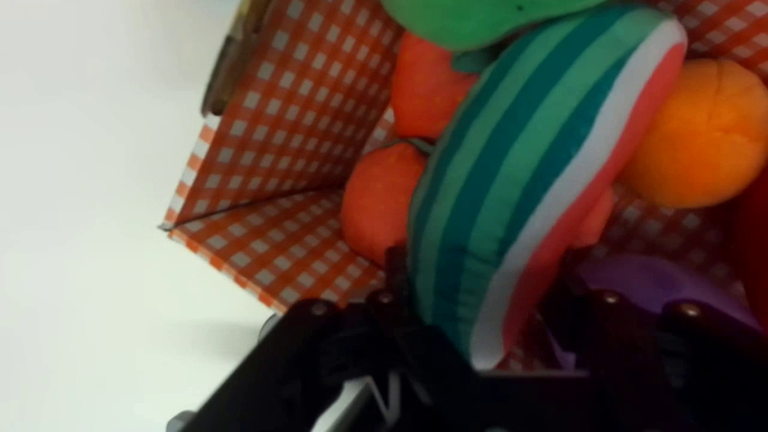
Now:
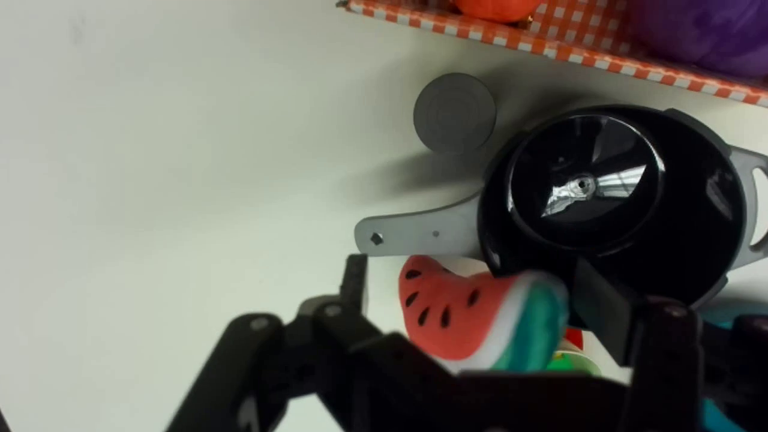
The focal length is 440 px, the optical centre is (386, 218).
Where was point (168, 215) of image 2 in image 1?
[27, 279]
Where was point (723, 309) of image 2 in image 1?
out of view
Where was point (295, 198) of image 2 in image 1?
[158, 318]
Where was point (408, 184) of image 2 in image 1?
hidden
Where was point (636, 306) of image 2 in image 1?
on the gripper
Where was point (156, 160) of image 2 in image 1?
[29, 220]
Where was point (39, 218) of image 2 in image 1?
out of view
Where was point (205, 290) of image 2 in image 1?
[45, 367]
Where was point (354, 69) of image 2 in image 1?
hidden
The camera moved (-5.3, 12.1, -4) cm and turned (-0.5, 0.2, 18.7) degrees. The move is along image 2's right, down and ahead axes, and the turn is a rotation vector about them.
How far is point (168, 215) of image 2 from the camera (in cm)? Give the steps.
Same point in image 1: (27, 279)
Lens distortion: small
Without the rotation = (27, 279) rotated by (0.5, -0.2, -18.7) degrees = (63, 387)
Parallax in y = 387 - 215 = 172 px
Pixels from centre = 387 - 218 = 169 px
Depth = (focal length * move down - pixels from centre * move ahead) / parallax = (440 * 12.1 - 169 * (-4)) / 172 = (5324 - (-676)) / 172 = 6000 / 172 = 34.9 cm
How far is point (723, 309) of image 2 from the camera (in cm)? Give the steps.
Same point in image 1: out of view, so can't triangulate
Estimated depth: about 28.7 cm
